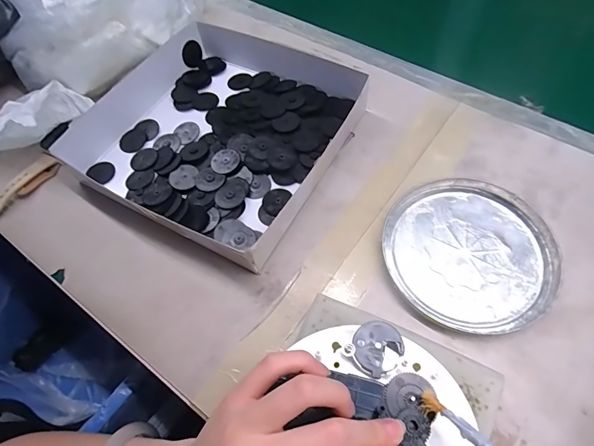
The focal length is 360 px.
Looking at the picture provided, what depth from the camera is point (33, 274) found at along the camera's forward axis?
0.68m

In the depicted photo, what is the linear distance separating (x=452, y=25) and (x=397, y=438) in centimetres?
87.5

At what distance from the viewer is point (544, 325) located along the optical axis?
0.24 meters

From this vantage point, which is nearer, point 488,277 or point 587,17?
point 488,277

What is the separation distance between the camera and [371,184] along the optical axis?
0.32 m

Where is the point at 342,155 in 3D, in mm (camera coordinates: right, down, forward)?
(43, -63, 335)

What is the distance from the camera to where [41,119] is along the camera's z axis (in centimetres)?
34.2

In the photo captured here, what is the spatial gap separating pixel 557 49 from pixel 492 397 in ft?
2.44

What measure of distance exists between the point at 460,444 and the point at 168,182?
29.2cm

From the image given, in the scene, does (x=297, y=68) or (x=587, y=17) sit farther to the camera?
(x=587, y=17)

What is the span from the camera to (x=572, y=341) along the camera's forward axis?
0.779ft

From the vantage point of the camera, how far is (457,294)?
261 mm

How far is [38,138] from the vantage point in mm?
365

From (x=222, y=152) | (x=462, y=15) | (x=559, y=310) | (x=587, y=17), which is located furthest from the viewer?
(x=462, y=15)

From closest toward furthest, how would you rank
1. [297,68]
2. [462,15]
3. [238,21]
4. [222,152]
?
[222,152] < [297,68] < [238,21] < [462,15]

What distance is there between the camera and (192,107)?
0.38 meters

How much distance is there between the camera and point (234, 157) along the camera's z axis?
0.33 m

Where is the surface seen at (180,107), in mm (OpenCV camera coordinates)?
(-119, -119, 381)

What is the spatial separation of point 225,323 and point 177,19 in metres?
0.34

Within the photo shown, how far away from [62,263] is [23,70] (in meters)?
0.21

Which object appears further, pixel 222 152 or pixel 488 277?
pixel 222 152

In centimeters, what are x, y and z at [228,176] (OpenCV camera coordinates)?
(-6.1, -4.1, 32.5)

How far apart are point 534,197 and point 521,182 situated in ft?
0.06
